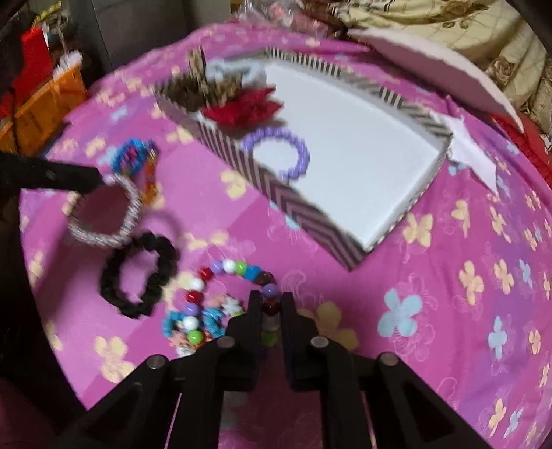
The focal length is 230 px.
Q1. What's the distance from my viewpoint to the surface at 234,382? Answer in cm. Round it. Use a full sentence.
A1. In this image, the depth of the surface at 234,382 is roughly 6 centimetres.

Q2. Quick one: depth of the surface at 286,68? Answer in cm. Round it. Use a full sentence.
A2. The surface at 286,68 lies at roughly 33 centimetres from the camera.

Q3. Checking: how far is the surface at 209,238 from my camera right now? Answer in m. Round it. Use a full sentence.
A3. The surface at 209,238 appears at a camera distance of 0.16 metres.

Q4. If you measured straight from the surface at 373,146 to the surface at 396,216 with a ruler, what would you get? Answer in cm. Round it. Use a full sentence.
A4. The 3D distance between the surface at 373,146 and the surface at 396,216 comes to 10 centimetres.

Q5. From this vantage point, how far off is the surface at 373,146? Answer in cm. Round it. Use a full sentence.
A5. In this image, the depth of the surface at 373,146 is roughly 22 centimetres.

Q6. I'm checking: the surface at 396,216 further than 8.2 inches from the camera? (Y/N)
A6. N

